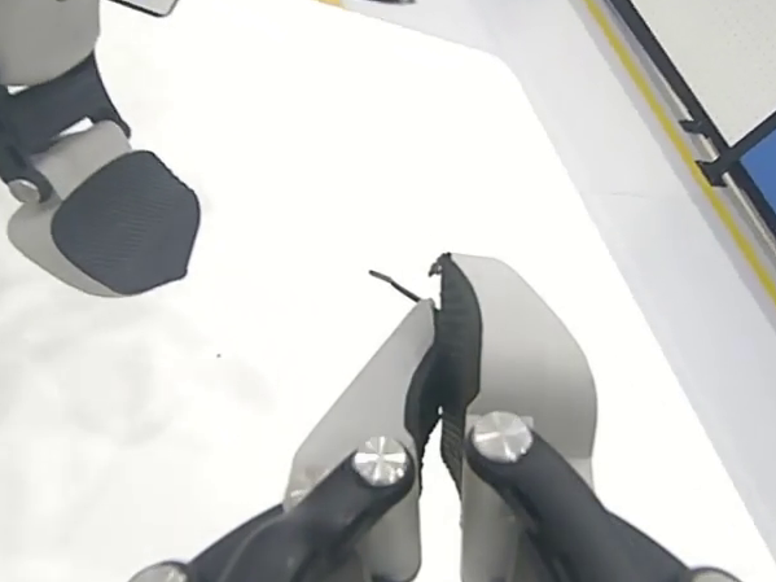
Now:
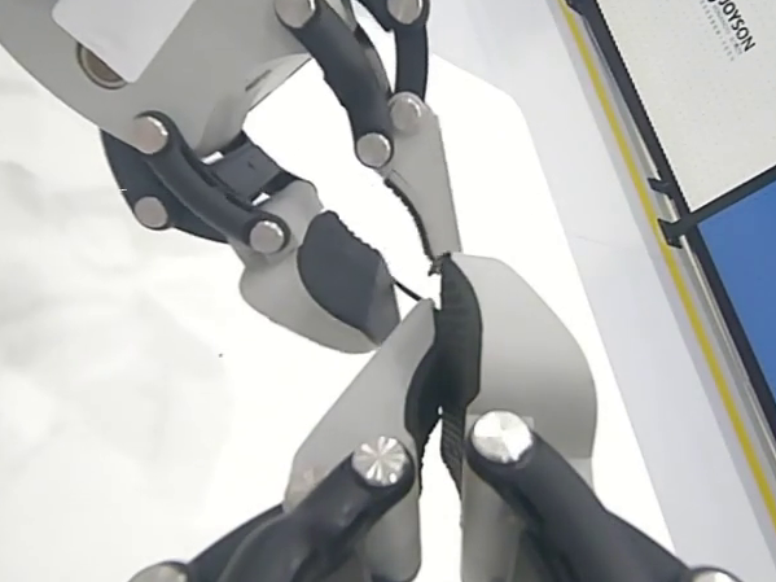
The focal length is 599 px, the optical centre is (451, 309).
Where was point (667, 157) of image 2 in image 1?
[696, 95]
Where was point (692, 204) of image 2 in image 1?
[730, 138]
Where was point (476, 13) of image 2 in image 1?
out of view
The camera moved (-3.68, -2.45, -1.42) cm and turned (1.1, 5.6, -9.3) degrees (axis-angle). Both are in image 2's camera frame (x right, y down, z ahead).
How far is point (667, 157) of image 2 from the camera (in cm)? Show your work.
Same point in image 1: (696, 95)
Lens distortion: small
Without the rotation = (696, 95) rotated by (-1.1, -5.6, 9.3) degrees = (658, 151)
Shift in x = 658 - 667 = -9 px, too small to triangulate
Depth ≈ 246.0 cm
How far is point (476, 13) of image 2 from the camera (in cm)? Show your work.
Same point in image 1: out of view, so can't triangulate
Depth ≈ 210.0 cm
